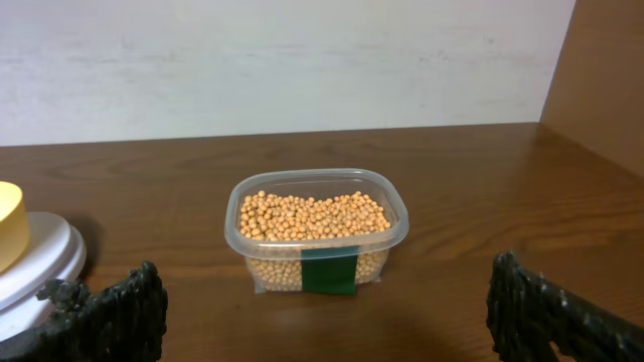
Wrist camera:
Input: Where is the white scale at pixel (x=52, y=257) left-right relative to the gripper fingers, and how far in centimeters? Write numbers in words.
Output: Left: twenty-four centimetres
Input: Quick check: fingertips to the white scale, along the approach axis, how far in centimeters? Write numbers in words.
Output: Sixteen centimetres
